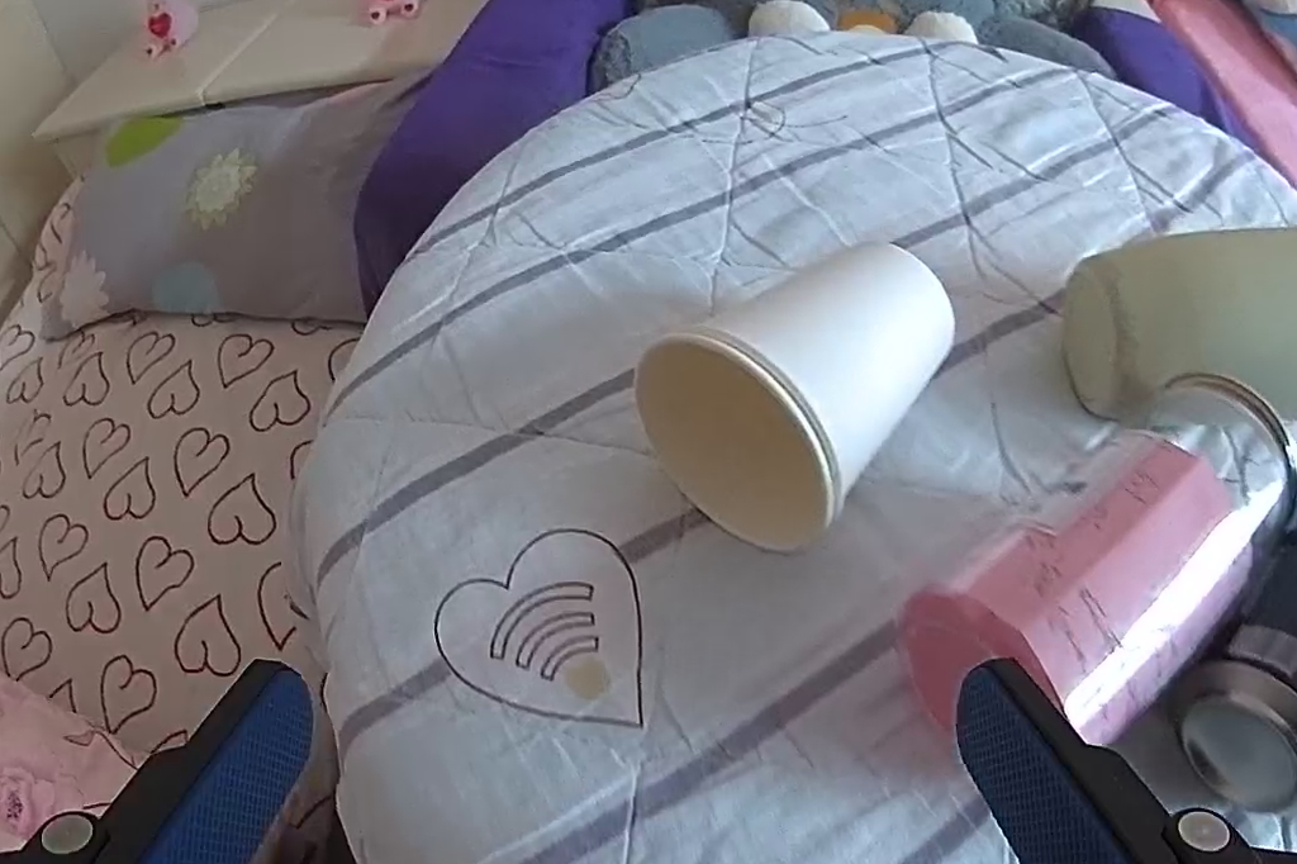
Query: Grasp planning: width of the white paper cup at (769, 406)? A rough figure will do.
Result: To grasp the white paper cup at (769, 406), the gripper must open about 6 centimeters.
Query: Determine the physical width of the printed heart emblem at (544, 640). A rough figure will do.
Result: A grasp on the printed heart emblem at (544, 640) requires a jaw opening of about 6 centimeters.
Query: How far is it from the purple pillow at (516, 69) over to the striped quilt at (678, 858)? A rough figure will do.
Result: Measured in 3D, the distance from the purple pillow at (516, 69) to the striped quilt at (678, 858) is 73 centimeters.
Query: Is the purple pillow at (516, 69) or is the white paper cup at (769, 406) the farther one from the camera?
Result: Of the purple pillow at (516, 69) and the white paper cup at (769, 406), the one with the larger depth is the purple pillow.
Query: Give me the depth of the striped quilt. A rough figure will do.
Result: From where the picture was taken, the striped quilt is about 19 centimeters away.
